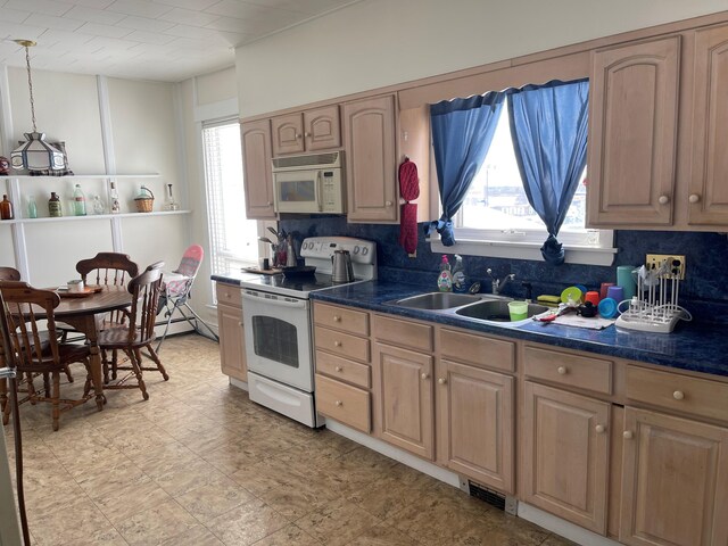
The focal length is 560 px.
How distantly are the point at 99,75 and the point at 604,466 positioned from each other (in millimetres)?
5351

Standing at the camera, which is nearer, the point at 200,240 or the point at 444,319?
the point at 444,319

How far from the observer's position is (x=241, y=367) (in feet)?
13.8

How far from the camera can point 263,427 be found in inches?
144

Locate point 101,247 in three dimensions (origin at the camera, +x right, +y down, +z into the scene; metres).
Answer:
(-2.58, -0.25, 5.46)

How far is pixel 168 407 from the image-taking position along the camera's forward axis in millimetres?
4062

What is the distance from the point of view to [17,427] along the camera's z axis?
1316 millimetres

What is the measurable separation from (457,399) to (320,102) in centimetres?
214

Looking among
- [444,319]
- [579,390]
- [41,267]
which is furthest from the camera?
[41,267]

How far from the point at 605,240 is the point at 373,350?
51.7 inches

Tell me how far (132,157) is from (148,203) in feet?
1.58

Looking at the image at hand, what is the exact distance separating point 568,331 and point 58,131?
487 cm

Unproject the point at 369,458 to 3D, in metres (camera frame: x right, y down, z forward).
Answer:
(0.03, 1.06, 3.17)

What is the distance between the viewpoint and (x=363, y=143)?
3.36 metres

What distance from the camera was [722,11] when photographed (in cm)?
197

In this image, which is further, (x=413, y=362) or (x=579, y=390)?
(x=413, y=362)

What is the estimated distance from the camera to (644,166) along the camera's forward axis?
2.21 meters

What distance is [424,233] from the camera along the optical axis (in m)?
3.46

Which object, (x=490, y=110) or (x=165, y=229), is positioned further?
(x=165, y=229)

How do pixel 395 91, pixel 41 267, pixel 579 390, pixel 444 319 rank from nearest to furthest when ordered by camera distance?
pixel 579 390, pixel 444 319, pixel 395 91, pixel 41 267

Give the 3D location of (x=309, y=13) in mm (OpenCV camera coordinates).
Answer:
(-348, -1674, 3576)

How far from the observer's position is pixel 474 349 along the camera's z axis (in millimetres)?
2529

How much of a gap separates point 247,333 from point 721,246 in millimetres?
2908
